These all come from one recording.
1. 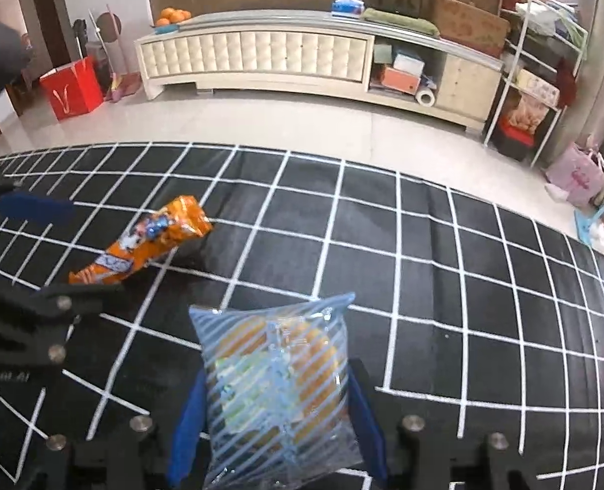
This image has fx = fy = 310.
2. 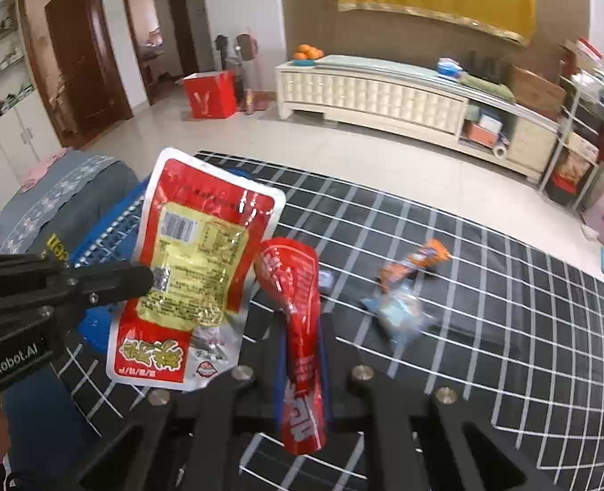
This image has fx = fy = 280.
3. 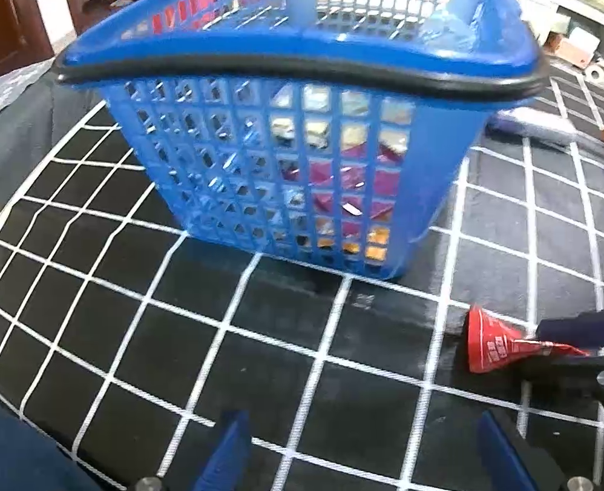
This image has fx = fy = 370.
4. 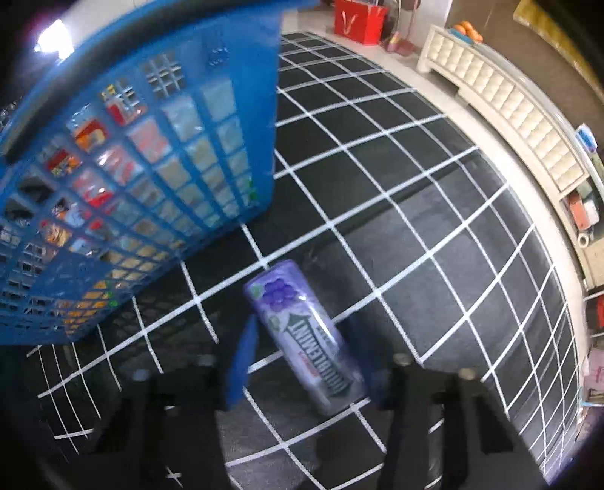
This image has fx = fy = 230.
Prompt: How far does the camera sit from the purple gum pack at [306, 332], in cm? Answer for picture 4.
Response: It's about 10.1cm away.

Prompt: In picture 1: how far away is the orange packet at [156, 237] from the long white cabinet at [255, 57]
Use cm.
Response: It's about 133.2cm.

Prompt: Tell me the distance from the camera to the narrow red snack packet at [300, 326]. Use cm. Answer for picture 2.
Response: Estimated at 10.3cm.

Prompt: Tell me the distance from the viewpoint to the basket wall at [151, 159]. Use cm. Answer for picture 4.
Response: Maybe 5.1cm.

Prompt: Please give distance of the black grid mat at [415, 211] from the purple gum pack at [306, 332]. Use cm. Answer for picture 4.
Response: About 10.9cm, straight-line.

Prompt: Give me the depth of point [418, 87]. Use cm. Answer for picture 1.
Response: Its depth is about 117.1cm.

